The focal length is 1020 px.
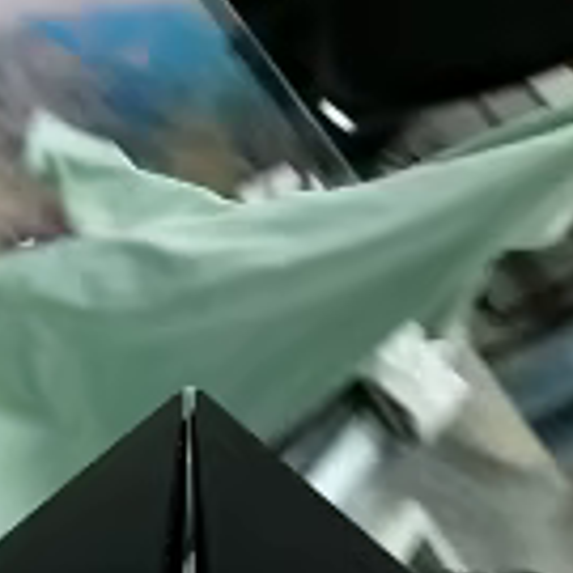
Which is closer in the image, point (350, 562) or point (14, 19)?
point (350, 562)

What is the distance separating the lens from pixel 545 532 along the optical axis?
1220 mm

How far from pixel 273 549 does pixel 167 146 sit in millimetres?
921

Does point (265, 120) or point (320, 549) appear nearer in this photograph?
point (320, 549)

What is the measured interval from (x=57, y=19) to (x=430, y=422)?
54.9 cm

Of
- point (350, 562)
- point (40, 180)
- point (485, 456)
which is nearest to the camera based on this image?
point (350, 562)

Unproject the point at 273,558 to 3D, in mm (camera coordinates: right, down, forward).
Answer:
(-1, 30, 112)

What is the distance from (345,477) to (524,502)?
0.342 meters

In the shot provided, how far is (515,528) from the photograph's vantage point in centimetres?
116.4

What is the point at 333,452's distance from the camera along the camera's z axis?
0.964 metres

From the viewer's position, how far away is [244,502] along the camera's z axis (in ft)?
0.414

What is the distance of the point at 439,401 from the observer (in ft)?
3.544

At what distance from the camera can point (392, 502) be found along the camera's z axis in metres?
0.997

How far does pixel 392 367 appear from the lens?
1.056 m

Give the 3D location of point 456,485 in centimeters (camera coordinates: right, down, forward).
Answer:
(17.9, 21.2, 110.6)

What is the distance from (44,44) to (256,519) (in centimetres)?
88.2

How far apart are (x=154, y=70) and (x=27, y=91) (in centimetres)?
20.9

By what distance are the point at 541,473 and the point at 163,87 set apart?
25.96 inches

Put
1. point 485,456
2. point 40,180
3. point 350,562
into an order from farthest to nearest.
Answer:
point 485,456, point 40,180, point 350,562

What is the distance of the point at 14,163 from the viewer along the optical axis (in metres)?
0.823

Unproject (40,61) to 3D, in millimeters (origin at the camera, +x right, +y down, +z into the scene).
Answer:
(-225, -207, 918)

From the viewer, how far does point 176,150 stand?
1021 mm

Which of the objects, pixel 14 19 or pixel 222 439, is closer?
pixel 222 439
